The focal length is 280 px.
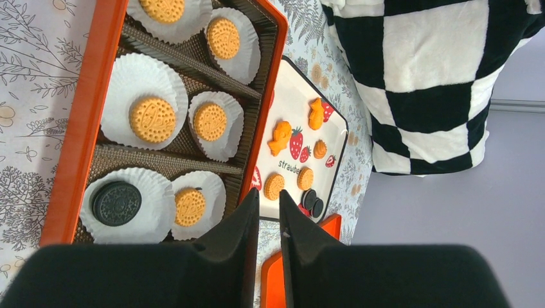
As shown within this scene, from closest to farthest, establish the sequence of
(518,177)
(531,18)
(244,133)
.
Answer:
(244,133), (531,18), (518,177)

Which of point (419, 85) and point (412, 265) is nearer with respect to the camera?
point (412, 265)

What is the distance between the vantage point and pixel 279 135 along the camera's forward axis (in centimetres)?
47.5

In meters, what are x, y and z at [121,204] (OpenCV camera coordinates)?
(-0.157, 0.049, 0.281)

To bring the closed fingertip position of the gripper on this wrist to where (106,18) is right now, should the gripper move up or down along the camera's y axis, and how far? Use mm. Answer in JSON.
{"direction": "up", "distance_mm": 128}

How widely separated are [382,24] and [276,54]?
25.1 cm

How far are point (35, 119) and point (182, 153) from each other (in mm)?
141

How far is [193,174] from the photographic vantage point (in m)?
0.347

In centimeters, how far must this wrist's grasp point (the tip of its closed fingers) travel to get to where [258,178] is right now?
31.6

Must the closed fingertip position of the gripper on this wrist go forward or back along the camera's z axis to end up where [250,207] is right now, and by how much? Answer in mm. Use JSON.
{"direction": "back", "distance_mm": 37}

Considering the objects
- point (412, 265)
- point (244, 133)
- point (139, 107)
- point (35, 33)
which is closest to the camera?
point (412, 265)

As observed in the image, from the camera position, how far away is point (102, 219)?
10.64 inches

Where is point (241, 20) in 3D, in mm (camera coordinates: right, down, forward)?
(-42, -178, 356)

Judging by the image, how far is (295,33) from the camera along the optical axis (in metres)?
0.479

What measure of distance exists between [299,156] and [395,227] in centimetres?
56.3

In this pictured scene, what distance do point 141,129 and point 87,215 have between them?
9.9 cm

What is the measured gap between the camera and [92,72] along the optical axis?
0.223m

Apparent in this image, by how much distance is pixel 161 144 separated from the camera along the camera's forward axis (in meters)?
0.312

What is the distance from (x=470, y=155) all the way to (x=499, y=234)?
0.248 metres

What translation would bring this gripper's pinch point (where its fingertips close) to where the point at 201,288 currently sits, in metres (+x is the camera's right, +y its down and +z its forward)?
(-0.010, 0.004, -0.102)

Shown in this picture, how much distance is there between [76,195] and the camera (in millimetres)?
215

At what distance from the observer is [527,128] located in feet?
2.607

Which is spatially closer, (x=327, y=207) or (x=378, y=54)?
(x=378, y=54)

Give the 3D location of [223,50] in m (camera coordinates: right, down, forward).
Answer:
(-0.062, -0.133, 0.344)

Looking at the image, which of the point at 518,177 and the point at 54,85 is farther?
the point at 518,177

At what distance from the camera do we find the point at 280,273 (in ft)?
1.915

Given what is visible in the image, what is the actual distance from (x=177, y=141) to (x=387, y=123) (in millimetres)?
547
